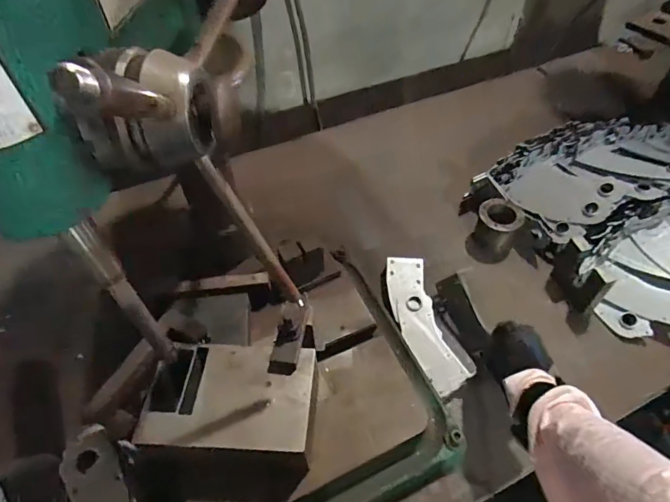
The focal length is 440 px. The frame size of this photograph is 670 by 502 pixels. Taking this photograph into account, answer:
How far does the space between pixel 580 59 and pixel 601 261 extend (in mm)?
835

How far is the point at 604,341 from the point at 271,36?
1080mm

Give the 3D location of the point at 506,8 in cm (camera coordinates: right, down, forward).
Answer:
(57.2, -80.8, 144.7)

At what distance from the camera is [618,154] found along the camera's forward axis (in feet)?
2.593

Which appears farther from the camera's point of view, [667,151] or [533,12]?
[533,12]

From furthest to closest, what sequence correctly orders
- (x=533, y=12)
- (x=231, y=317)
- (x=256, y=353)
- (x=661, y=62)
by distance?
(x=533, y=12) > (x=661, y=62) > (x=231, y=317) > (x=256, y=353)

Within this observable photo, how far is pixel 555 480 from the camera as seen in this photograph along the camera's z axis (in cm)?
42.3

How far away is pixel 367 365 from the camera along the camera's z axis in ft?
1.932

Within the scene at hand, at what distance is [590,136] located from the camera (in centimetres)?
80.8

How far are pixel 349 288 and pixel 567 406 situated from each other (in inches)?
13.47

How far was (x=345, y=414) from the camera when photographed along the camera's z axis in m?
0.561

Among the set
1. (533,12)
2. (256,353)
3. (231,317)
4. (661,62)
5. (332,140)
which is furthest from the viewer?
(533,12)

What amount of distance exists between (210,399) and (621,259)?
0.665 metres

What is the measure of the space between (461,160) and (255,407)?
729 mm

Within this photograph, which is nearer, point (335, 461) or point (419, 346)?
point (335, 461)

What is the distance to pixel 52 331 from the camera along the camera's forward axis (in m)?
0.706

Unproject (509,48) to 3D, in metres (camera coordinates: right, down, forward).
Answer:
(0.622, -0.719, 1.542)

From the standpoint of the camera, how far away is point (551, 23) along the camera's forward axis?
1.523 metres

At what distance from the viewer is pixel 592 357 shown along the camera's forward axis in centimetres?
66.7

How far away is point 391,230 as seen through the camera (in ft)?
2.713

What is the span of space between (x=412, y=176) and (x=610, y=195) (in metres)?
0.345

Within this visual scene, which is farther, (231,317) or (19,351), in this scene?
(19,351)

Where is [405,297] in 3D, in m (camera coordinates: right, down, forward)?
(0.114, 0.076, 0.709)
